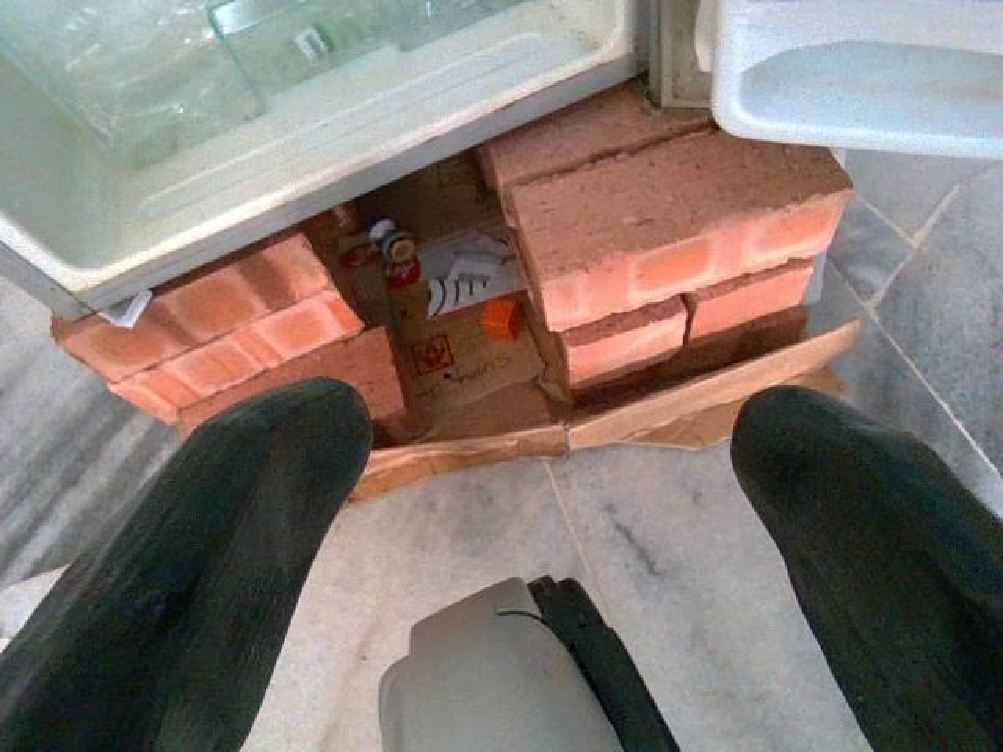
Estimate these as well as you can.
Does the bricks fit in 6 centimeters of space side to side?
No.
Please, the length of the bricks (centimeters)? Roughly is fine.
Approx. 20 centimeters.
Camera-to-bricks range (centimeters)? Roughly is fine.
Approx. 39 centimeters.
